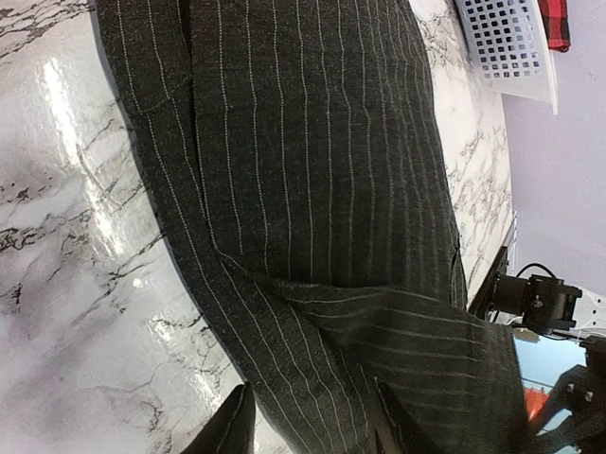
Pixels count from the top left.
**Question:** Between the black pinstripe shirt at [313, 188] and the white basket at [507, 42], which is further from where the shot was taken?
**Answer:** The white basket.

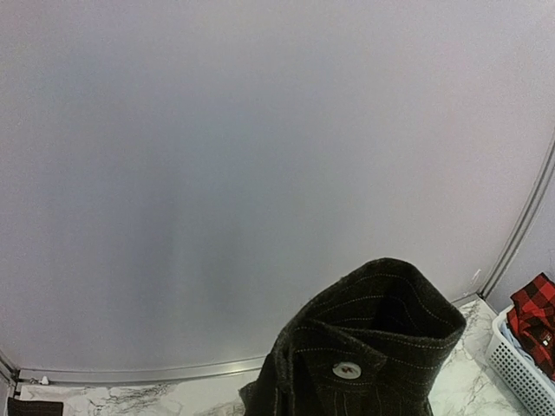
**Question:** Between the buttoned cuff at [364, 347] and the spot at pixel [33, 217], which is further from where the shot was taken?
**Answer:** The spot at pixel [33, 217].

